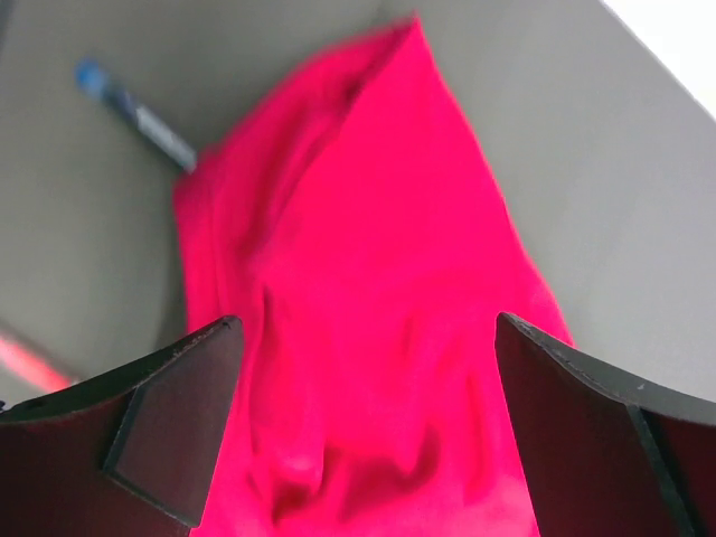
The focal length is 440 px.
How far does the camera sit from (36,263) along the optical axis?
0.635 ft

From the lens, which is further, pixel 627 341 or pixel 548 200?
pixel 627 341

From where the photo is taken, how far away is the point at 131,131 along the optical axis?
198 mm

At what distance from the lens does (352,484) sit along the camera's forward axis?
245mm

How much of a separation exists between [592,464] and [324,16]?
0.226 metres

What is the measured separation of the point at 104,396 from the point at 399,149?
7.60 inches

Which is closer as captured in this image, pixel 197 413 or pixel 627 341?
pixel 197 413

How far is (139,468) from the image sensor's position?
8.4cm

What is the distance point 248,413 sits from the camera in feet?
0.699

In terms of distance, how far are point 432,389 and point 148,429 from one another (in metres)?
0.209

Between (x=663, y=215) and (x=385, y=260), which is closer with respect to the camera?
(x=385, y=260)

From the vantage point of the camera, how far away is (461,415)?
0.287 metres

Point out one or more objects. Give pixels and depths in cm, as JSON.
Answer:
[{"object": "red t-shirt", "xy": [358, 224], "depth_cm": 23.5}, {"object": "pen", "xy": [140, 112], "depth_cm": 19.6}]

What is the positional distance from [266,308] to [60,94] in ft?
0.424

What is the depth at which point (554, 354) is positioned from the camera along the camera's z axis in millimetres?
105

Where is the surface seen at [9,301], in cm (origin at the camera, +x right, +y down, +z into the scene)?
(-15.8, 1.4, 19.2)

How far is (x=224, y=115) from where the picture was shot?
212 millimetres

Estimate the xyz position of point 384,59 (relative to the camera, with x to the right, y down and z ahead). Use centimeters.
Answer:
(1.1, -11.0, 22.8)
